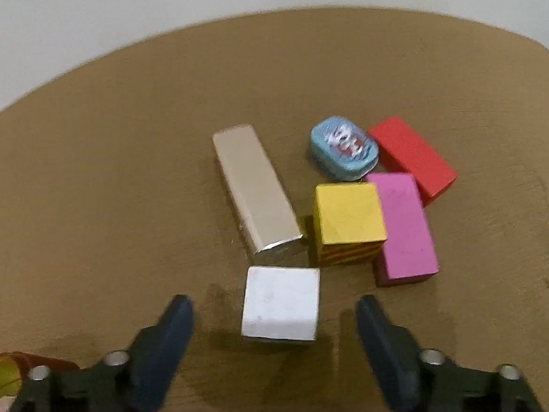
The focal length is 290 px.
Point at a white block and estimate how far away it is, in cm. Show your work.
Location: (281, 303)
Edge pixels: (243, 303), (318, 305)
Size in pixels = √((318 - 243)² + (305 - 303)²) = 75 px
True size ≈ 2.9 cm
Depth = focal length × true size / size in pixels = 290 × 2.9 / 75 = 11.2 cm
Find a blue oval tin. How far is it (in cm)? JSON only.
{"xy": [343, 146], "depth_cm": 15.3}
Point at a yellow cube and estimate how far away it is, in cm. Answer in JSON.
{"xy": [349, 220], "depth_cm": 12.5}
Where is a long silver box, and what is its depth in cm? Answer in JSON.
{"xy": [254, 192], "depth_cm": 14.7}
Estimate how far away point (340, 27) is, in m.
0.256
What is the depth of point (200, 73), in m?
0.225
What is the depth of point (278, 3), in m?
0.286
